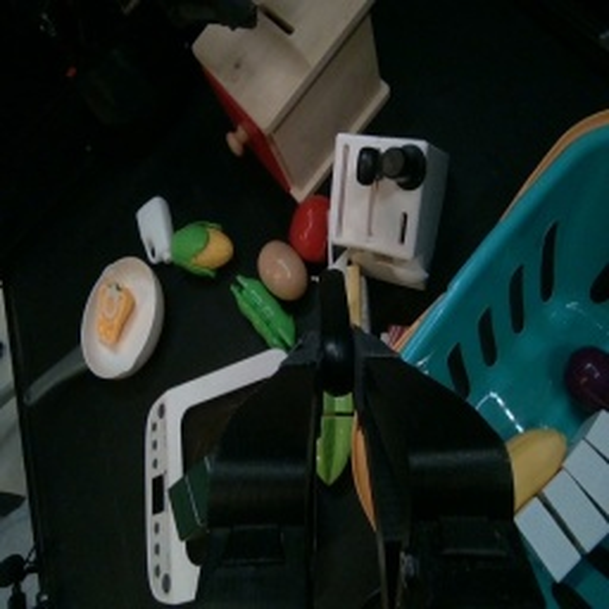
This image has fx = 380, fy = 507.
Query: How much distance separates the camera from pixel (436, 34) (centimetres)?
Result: 42.3 cm
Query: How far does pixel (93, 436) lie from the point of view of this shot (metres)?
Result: 0.462 m
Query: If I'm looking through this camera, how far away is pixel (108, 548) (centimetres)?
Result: 41.2 cm
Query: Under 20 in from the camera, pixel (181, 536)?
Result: Yes
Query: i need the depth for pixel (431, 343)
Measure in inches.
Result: 9.2 in
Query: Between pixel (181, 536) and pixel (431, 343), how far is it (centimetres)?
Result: 24.7 cm
